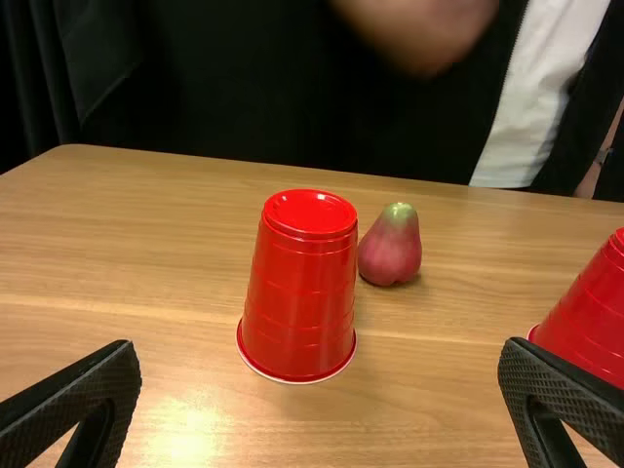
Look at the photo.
Operator: Need to know the nearer one: the point at (x=200, y=252) or the point at (x=573, y=99).
Robot: the point at (x=200, y=252)
Operator: Does the gap between the lens and the point at (x=433, y=195) exceed 42 cm?
Robot: yes
Operator: How far back from the lens is the point at (x=587, y=302)?
Robot: around 26.9 cm
Operator: What's the range from the camera to the point at (x=383, y=63)?
Robot: around 59.0 cm
Operator: How far away does the point at (x=324, y=309) sit from the point where this was shot?
Robot: around 25.1 cm
Operator: What's the distance from my viewpoint to the point at (x=112, y=243)?
Robot: around 38.1 cm
Operator: How much distance lies between the point at (x=573, y=99) and the point at (x=587, y=302), point to point?
Robot: around 47.8 cm
